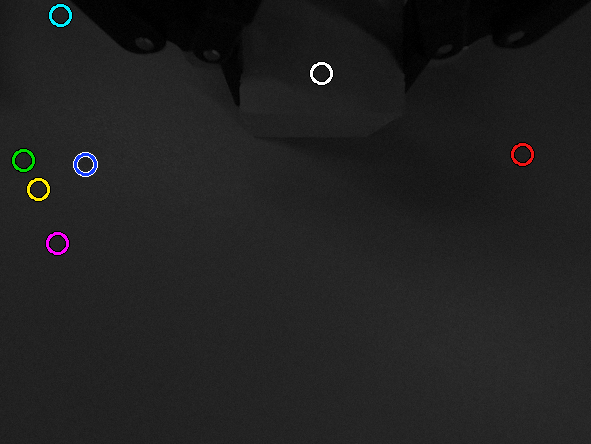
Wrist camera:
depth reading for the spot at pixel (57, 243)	18.5 centimeters.
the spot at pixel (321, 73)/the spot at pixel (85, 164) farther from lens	The spot at pixel (85, 164).
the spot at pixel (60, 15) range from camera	17.5 centimeters.
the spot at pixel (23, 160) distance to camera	18.1 centimeters.
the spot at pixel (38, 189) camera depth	18.3 centimeters.
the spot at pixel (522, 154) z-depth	19.0 centimeters.
